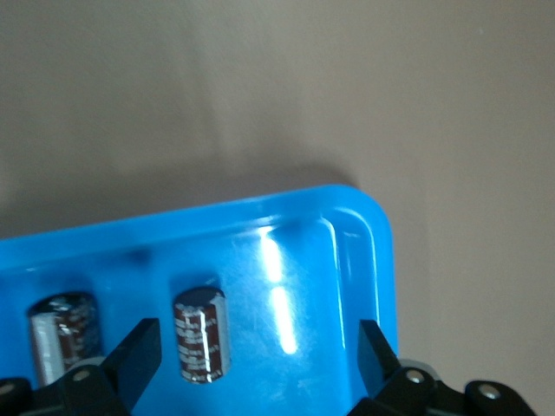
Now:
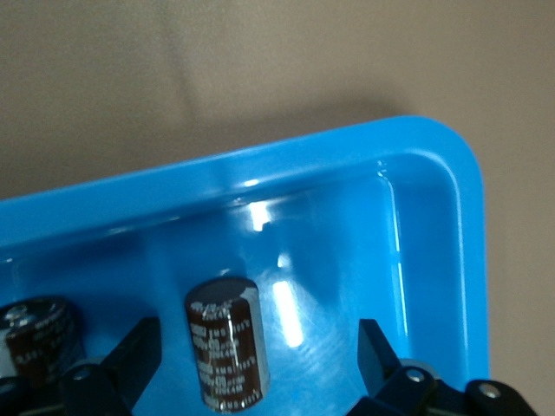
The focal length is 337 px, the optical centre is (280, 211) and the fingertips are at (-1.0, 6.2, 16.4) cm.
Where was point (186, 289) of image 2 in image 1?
[175, 293]
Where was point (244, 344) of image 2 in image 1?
[211, 335]
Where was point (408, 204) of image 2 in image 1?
[344, 242]
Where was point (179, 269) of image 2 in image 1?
[171, 278]
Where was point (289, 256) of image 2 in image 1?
[252, 274]
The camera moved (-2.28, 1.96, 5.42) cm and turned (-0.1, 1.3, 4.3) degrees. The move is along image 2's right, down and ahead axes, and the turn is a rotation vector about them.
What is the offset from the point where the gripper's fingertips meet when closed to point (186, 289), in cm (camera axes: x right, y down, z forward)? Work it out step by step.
In image 1: (175, 293)
Lens distortion: small
With the camera's turn undone = (175, 293) rotated by (0.1, -1.3, -4.3) degrees = (173, 301)
Disparity in x = 173 - 186 = -13 px
Pixels from centre = 173 - 280 = -107 px
Depth = (focal length · move right - pixels from centre · move ahead) / disparity = (337 · (-2.28) - (-107) · 5.42) / (-13) = (-768.36 - (-579.94)) / (-13) = -188.42 / (-13) = 14.5 cm
Right of the camera = (x - centre x) · depth / focal length = (186 - 280) · 14.5 / 337 = -4.0 cm
Down from the camera = (y - centre y) · depth / focal length = (289 - 211) · 14.5 / 337 = 3.4 cm
Offset = (right, down, depth) - fingertips = (-4.0, 3.4, 14.5) - (-1.0, 6.2, 16.4) = (-3.0, -2.8, -1.9) cm
Is that point where the fingertips would close? no
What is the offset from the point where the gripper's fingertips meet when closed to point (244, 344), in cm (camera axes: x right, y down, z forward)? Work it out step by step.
In image 1: (211, 335)
Lens distortion: small
With the camera's turn undone = (211, 335) rotated by (0.1, -1.3, -4.3) degrees = (213, 340)
Disparity in x = 213 - 244 = -31 px
Pixels from centre = 213 - 280 = -67 px
Depth = (focal length · move right - pixels from centre · move ahead) / disparity = (337 · (-2.28) - (-67) · 5.42) / (-31) = (-768.36 - (-363.14)) / (-31) = -405.22 / (-31) = 13.1 cm
Right of the camera = (x - centre x) · depth / focal length = (244 - 280) · 13.1 / 337 = -1.4 cm
Down from the camera = (y - centre y) · depth / focal length = (344 - 211) · 13.1 / 337 = 5.2 cm
Offset = (right, down, depth) - fingertips = (-1.4, 5.2, 13.1) - (-1.0, 6.2, 16.4) = (-0.4, -1.0, -3.3) cm
Is that point where the fingertips would close? maybe
